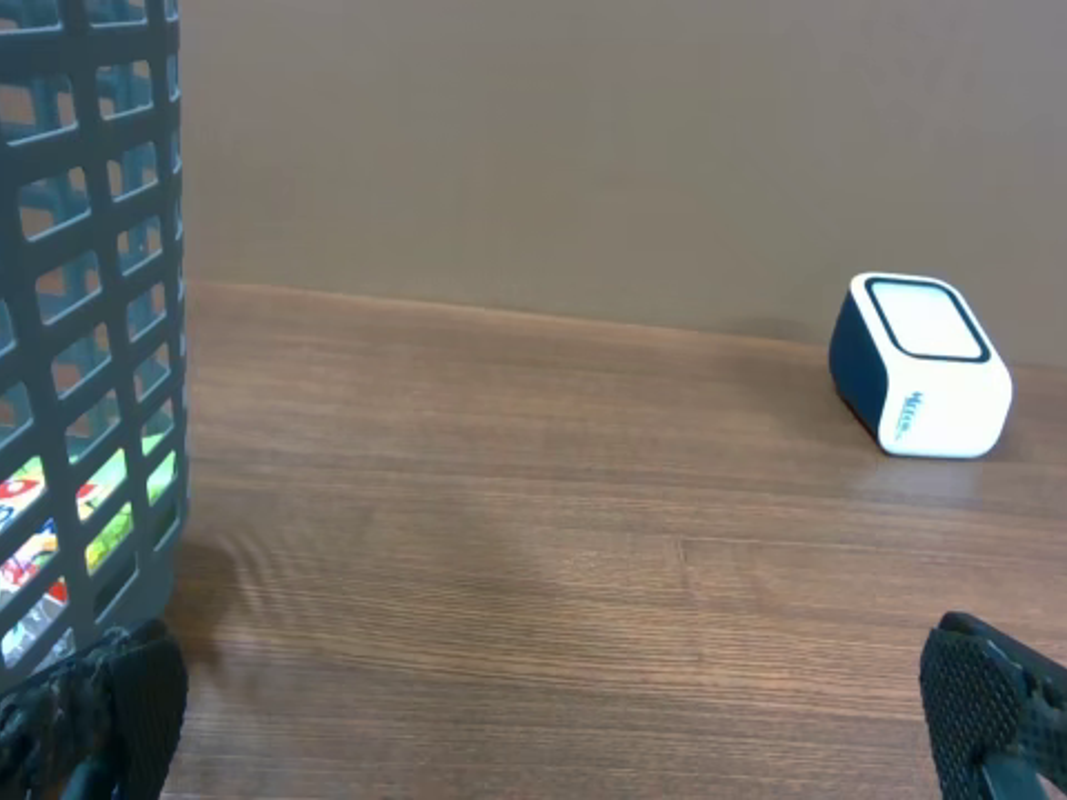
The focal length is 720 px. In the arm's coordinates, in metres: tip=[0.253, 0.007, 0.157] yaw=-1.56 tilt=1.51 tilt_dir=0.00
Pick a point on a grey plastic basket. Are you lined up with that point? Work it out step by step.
Grey plastic basket: at (14, 287)
Where the gripper would land if lowered vertically: below the image
Error right in the image ~ -0.131 m
Error up in the image ~ 0.095 m
Image right, in the arm's axes = (cos(yaw), sin(yaw)) = (cos(-1.56), sin(-1.56)) = (0.011, -1.000)
Image up, in the arm's axes = (-sin(yaw), cos(yaw)) = (1.000, 0.011)
Move = error right * image right + error up * image up = -0.131 * (0.011, -1.000) + 0.095 * (1.000, 0.011) = (0.094, 0.132) m
New position = tip + move = (0.253, 0.007) + (0.094, 0.132) = (0.347, 0.139) m
Length of the move = sqrt(0.094**2 + 0.132**2) = 0.162 m
Lined up (within 0.02 m)? 0.162 >= 0.02, so no
